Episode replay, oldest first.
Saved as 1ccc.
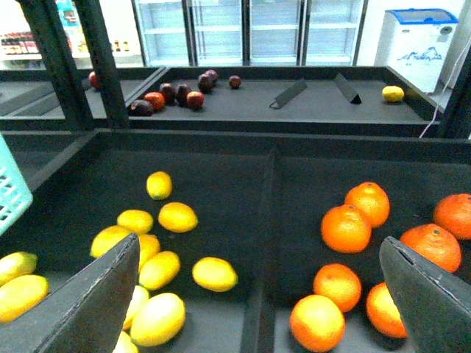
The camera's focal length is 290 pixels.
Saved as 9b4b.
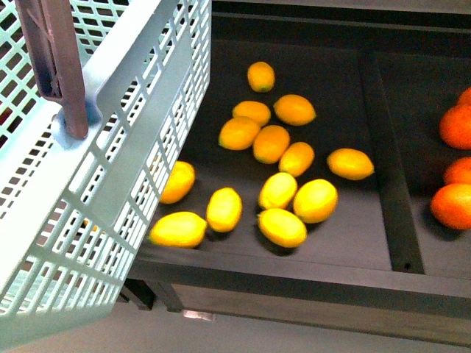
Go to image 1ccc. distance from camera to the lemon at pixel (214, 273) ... 50.9 centimeters.
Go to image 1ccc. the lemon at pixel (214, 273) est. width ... 5.8 centimeters.
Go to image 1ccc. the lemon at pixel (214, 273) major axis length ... 8.4 centimeters.
